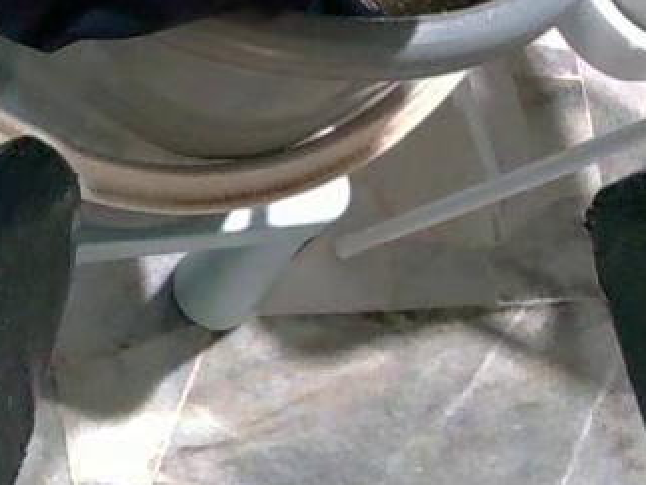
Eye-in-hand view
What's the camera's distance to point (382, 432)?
around 792 mm
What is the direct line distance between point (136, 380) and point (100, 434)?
around 54 mm
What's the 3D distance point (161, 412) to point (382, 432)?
around 220 mm
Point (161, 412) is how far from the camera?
around 710 mm
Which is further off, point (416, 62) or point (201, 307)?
point (201, 307)
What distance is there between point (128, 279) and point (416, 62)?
around 547 mm
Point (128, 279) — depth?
around 724 mm
